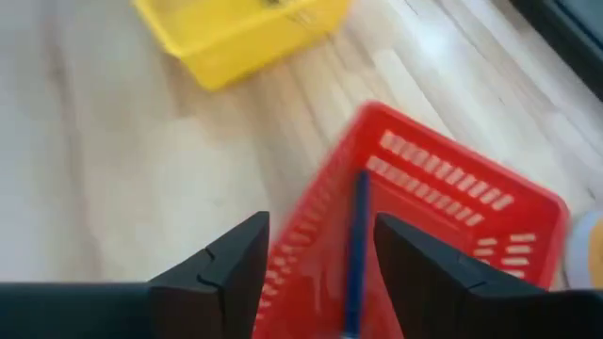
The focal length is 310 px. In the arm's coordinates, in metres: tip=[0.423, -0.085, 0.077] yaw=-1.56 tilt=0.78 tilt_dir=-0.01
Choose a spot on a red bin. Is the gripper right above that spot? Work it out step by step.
Red bin: at (451, 197)
Spot straight below the gripper: (313, 258)
Offset right in the picture ≈ 0.083 m
Offset up in the picture ≈ 0.034 m
Picture right, in the arm's axes = (cos(yaw), sin(yaw)) = (cos(-1.56), sin(-1.56)) = (0.011, -1.000)
Picture up, in the arm's axes = (-sin(yaw), cos(yaw)) = (1.000, 0.011)
Move = offset right × picture right + offset up × picture up = 0.083 × (0.011, -1.000) + 0.034 × (1.000, 0.011) = (0.035, -0.083) m
Goal = tip + move = (0.423, -0.085) + (0.035, -0.083) = (0.458, -0.168) m
Length of the move = √(0.035² + (-0.083)²) = 0.090 m
Lined up (within 0.02 m)? 0.090 ≥ 0.02, so no
